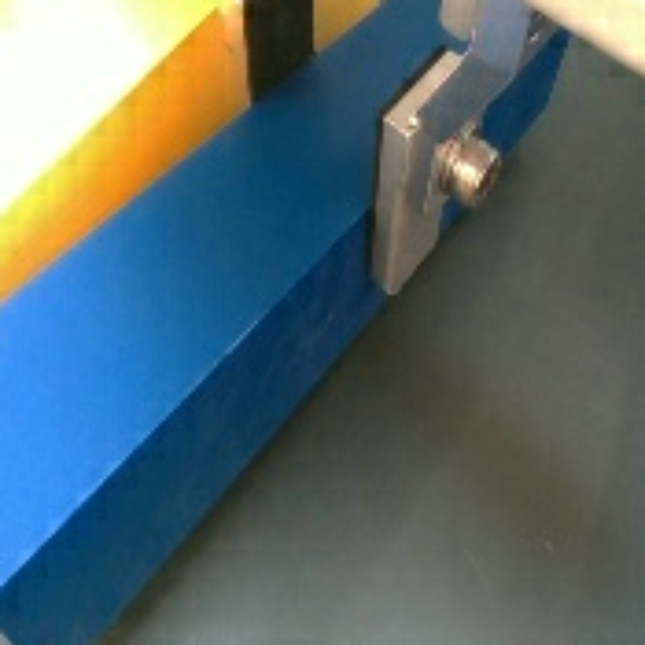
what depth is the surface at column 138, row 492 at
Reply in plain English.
From the viewpoint of this photo, the surface at column 138, row 492 is 3.9in away.
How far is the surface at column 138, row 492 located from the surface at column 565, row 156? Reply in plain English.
The surface at column 138, row 492 and the surface at column 565, row 156 are 7.0in apart.
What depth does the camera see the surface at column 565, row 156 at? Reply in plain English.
Looking through the camera, the surface at column 565, row 156 is about 8.3in away.
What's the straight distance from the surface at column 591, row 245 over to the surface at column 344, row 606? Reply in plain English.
The direct distance between the surface at column 591, row 245 and the surface at column 344, row 606 works out to 4.8in.
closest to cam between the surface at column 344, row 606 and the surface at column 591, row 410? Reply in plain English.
The nearer to the camera, of the surface at column 344, row 606 and the surface at column 591, row 410, is the surface at column 344, row 606.
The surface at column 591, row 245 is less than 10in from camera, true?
yes
